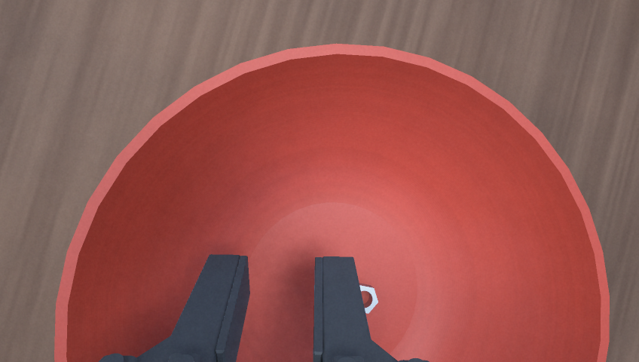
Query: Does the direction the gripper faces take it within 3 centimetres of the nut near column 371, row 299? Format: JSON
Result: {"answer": false}
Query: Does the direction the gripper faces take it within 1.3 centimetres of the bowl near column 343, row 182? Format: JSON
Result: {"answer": false}
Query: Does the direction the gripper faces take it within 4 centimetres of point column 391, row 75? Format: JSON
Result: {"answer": false}
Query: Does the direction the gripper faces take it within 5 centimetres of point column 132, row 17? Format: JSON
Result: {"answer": false}
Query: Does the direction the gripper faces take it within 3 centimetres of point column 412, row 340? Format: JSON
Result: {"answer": false}
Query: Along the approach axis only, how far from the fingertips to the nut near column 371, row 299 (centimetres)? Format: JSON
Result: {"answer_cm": 1.8}
